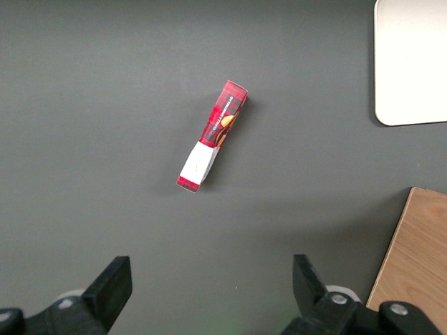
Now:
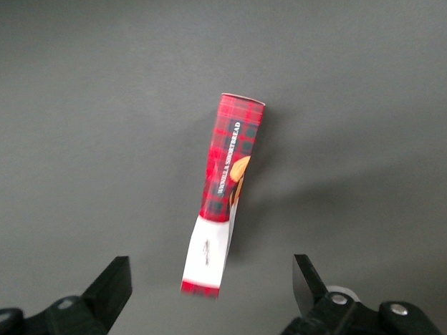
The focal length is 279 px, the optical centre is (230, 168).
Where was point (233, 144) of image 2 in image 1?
[226, 107]
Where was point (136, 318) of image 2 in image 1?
[132, 213]
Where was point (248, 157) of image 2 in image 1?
[232, 115]
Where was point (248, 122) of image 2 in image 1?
[237, 97]
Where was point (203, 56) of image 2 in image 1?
[220, 60]
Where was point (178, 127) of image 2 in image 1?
[194, 96]
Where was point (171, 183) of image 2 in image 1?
[181, 129]
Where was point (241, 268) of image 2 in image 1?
[210, 194]
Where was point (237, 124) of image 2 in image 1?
[231, 97]
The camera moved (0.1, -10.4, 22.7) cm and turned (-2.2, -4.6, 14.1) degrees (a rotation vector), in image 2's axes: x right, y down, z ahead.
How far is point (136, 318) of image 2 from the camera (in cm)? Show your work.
In image 1: (132, 213)
Lens distortion: small
With the camera's turn undone = (132, 213) rotated by (2.2, 4.6, -14.1) degrees = (169, 220)
Disparity in y = 220 - 318 = -98 px
Pixels from centre = 220 - 168 = 52 px
Depth = (focal length * move down - pixels from centre * move ahead) / disparity = (279 * (-10.4) - 52 * 22.7) / (-98) = (-2901.6 - 1180.4) / (-98) = -4082 / (-98) = 41.7 cm
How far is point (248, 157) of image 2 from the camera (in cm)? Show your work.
In image 1: (232, 115)
Lens distortion: small
With the camera's turn undone = (232, 115) rotated by (2.2, 4.6, -14.1) degrees = (240, 102)
Disparity in y = 102 - 157 = -55 px
Pixels from centre = 102 - 168 = -66 px
Depth = (focal length * move down - pixels from centre * move ahead) / disparity = (279 * (-10.4) - (-66) * 22.7) / (-55) = (-2901.6 - (-1498.2)) / (-55) = -1403.4 / (-55) = 25.5 cm
